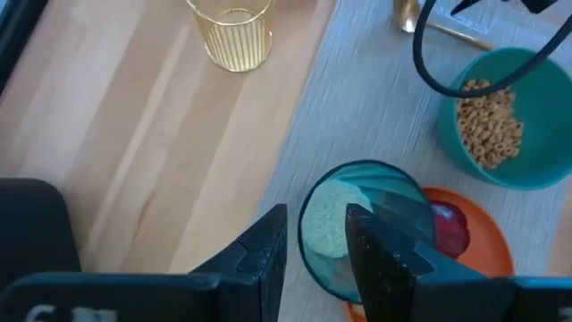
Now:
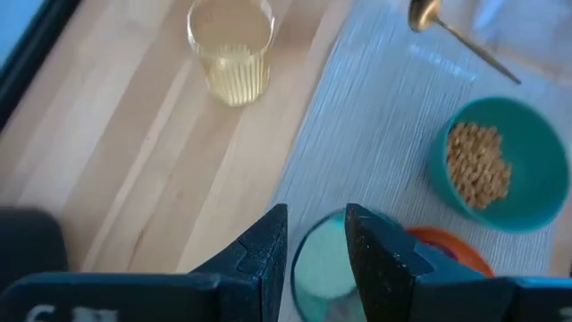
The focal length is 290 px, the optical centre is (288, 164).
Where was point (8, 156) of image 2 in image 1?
[6, 128]
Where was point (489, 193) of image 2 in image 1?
[500, 152]
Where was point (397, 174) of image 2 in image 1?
[405, 136]
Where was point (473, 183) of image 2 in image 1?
[483, 142]
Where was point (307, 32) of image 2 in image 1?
out of view
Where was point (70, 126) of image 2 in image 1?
[66, 96]
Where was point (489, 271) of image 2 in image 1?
[497, 230]
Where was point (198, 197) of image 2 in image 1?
[203, 164]
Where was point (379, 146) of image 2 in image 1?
[386, 107]
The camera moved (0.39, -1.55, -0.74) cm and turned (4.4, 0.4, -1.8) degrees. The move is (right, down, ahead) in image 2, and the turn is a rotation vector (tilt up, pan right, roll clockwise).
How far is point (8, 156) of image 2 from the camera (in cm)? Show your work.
Match in image 1: (6, 128)
Lens distortion: small
With the camera's turn undone = (6, 128) rotated by (-4.4, -0.4, 1.8) degrees = (5, 141)
Disparity in y = 141 - 156 = -15 px
Pixels from centre = 141 - 164 = -23 px
Depth = (focal length × move down - pixels from centre × move ahead) / disparity = (290 × (-1.55) - (-23) × (-0.74)) / (-15) = (-449.5 - 17.02) / (-15) = -466.52 / (-15) = 31.1 cm
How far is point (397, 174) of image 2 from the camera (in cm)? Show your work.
Match in image 1: (405, 136)
Lens distortion: small
With the camera's turn undone = (405, 136) rotated by (-4.4, -0.4, 1.8) degrees = (403, 162)
Disparity in y = 162 - 174 = -12 px
Pixels from centre = 162 - 164 = -2 px
Depth = (focal length × move down - pixels from centre × move ahead) / disparity = (290 × (-1.55) - (-2) × (-0.74)) / (-12) = (-449.5 - 1.48) / (-12) = -450.98 / (-12) = 37.6 cm
